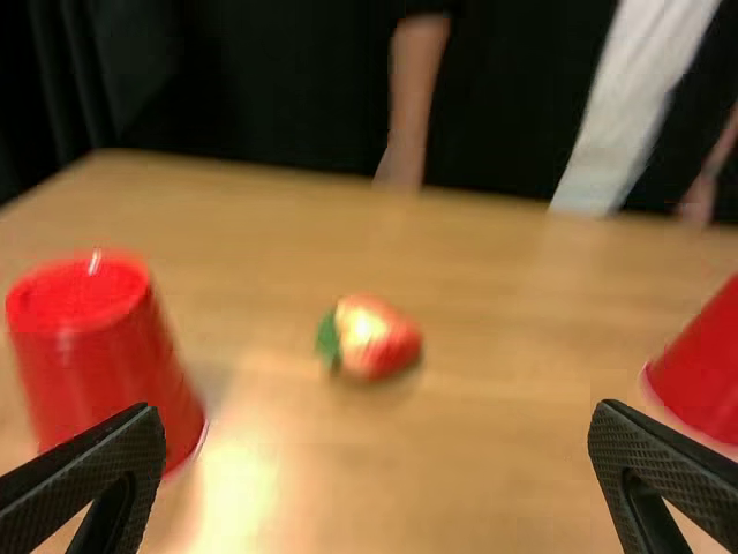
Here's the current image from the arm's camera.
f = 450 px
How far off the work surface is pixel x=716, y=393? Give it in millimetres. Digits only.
38

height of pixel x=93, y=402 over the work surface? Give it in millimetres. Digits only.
70

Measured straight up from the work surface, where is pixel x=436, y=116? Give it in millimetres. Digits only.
91

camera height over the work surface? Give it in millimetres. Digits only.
254

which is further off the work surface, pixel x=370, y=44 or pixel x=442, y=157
pixel x=370, y=44

